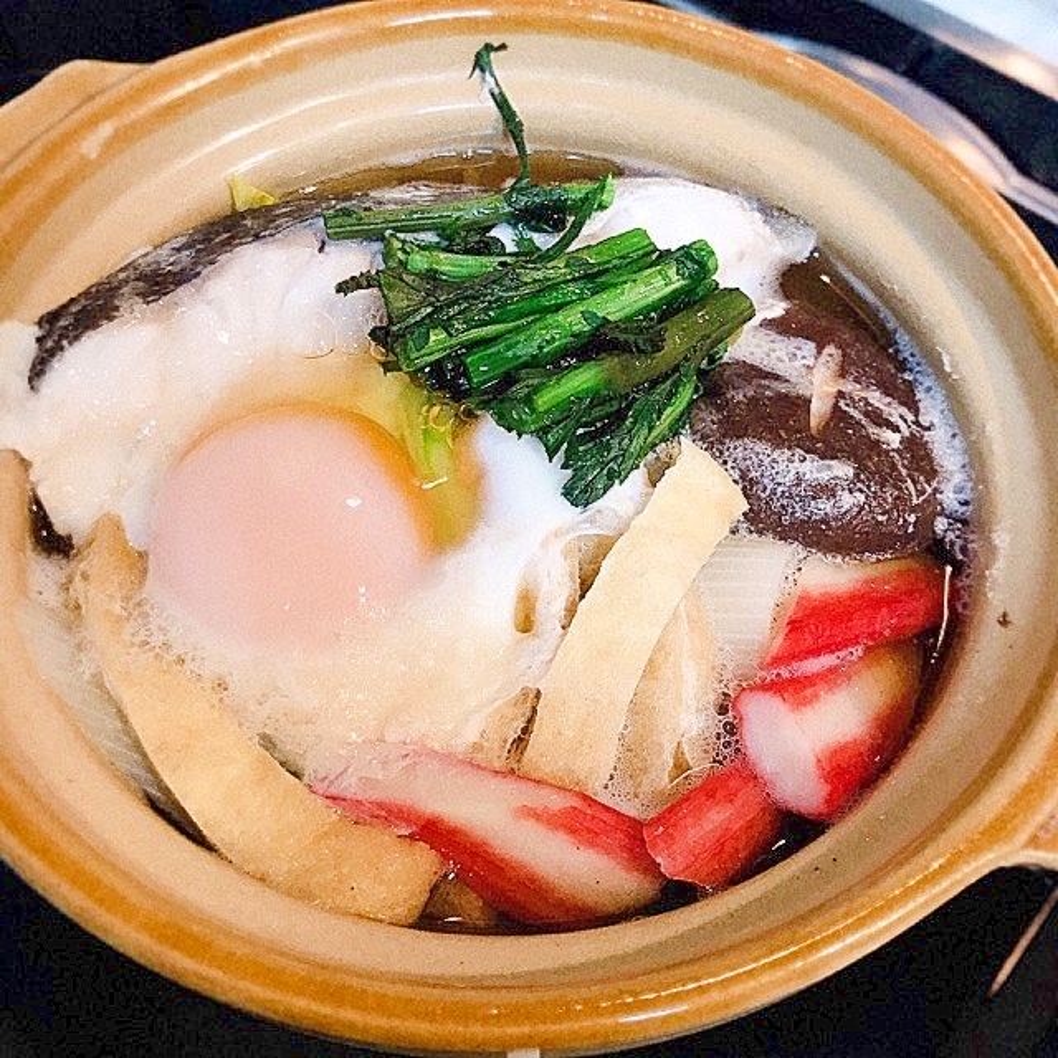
With the gripper opened to 3.7 inches, will the green leafy vegetable fit between the fingers? True or false?
True.
The red and white surimi at pixel x=503, y=832 and the green leafy vegetable at pixel x=546, y=316: distance? Round it.
Around 3 inches.
Is the width of the egg yolk above 0.8 inches? True or false?
True.
How long is it, the red and white surimi at pixel x=503, y=832? Round it.
Probably 2 inches.
Tell me if the red and white surimi at pixel x=503, y=832 would slide into a 1.6 inches opening without touching the sides. True or false?
True.
What does the fried tofu strip at pixel x=238, y=764 measure lengthwise? Round it.
Roughly 3 inches.
